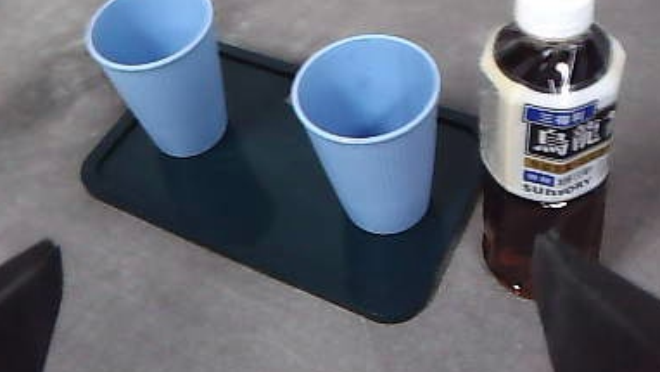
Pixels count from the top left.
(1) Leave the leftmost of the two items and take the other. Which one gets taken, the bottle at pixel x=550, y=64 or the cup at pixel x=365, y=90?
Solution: The bottle.
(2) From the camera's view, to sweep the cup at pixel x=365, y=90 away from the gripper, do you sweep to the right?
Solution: Yes.
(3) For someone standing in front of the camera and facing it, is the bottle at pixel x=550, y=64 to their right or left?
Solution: Left.
